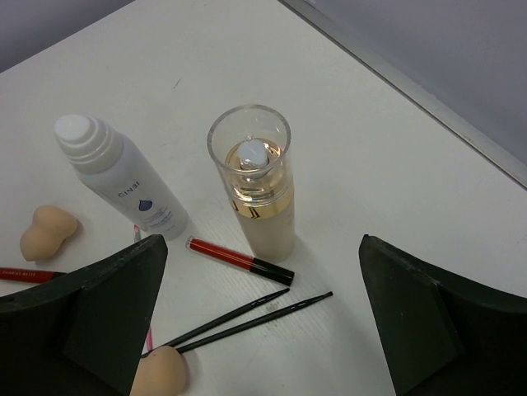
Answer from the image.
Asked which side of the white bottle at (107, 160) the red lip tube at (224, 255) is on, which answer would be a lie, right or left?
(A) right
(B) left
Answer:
B
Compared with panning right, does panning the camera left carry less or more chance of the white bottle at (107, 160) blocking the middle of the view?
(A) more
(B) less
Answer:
A
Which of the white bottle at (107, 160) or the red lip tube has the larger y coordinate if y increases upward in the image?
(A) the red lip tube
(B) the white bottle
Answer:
B
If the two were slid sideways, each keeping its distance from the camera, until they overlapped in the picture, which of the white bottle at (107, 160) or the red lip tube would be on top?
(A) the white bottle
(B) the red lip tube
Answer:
A
